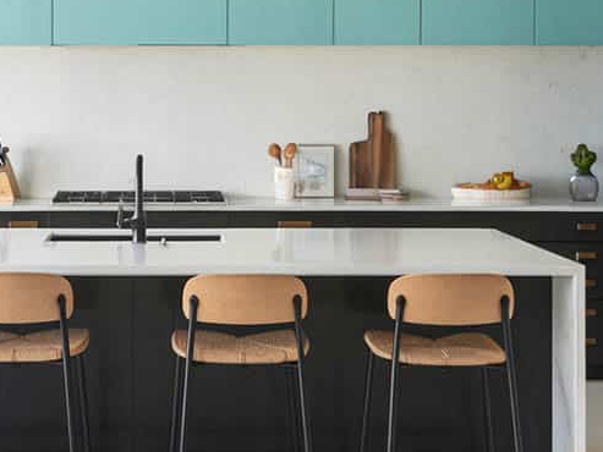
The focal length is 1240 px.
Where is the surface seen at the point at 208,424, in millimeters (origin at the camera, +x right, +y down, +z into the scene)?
(-314, 667, 4206)

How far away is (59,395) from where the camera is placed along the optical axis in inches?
163

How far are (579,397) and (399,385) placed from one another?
1.88 feet

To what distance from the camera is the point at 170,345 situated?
4152 millimetres

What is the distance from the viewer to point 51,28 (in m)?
6.30

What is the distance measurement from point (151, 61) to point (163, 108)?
265 mm

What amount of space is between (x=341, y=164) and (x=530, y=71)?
115 cm

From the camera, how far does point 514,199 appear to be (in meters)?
6.66

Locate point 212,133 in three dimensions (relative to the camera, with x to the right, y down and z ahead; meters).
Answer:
(-0.49, -0.51, 6.84)

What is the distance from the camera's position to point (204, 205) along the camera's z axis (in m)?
6.32

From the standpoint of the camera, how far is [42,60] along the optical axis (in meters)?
6.70

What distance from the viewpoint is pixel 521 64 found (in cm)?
702

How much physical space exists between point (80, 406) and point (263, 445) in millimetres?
629

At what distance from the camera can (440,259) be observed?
4075 mm

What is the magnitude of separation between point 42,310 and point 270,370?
0.91 metres

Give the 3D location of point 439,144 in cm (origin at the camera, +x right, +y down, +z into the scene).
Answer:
(75, -45, 699)

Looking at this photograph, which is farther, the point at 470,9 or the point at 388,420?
the point at 470,9

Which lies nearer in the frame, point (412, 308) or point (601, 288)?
point (412, 308)

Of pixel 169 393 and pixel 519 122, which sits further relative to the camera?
pixel 519 122

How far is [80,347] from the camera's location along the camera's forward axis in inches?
150

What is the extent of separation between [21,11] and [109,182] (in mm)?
1081
